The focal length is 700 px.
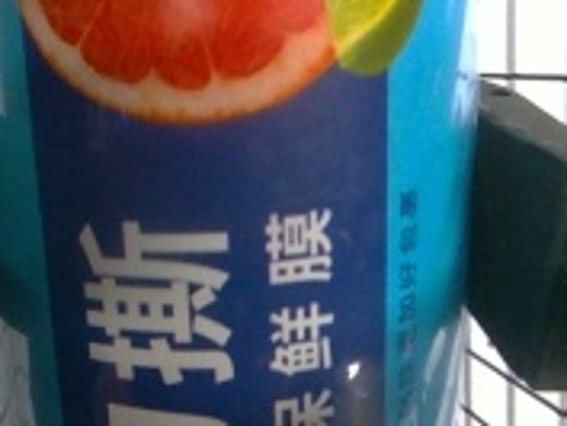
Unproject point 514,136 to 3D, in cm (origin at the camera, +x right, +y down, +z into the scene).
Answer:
(2.9, -1.0, 9.4)

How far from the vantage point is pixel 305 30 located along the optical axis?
0.239 feet

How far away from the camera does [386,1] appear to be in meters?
0.076

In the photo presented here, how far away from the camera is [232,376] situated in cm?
7.5

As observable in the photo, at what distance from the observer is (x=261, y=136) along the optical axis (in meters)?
0.069

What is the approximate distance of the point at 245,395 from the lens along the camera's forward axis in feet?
0.249

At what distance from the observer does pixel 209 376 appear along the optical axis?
2.95 inches

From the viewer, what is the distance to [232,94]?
0.220ft

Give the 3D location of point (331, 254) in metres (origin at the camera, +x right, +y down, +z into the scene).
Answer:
(0.005, 0.004, 0.074)

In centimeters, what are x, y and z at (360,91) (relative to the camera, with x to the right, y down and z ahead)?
(0.7, -1.2, 7.1)

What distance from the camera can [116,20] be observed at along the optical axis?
0.208 feet

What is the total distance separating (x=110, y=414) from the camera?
77 mm

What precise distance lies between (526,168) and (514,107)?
1.2 centimetres
